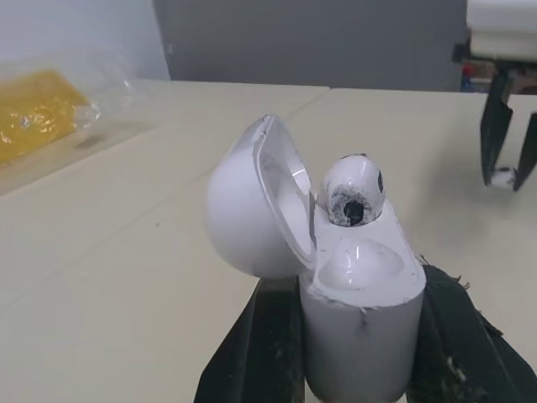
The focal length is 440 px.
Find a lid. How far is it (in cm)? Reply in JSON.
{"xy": [261, 203], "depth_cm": 6.7}
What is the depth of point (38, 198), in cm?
38.5
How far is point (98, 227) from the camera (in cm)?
33.2
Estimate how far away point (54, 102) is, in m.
0.496
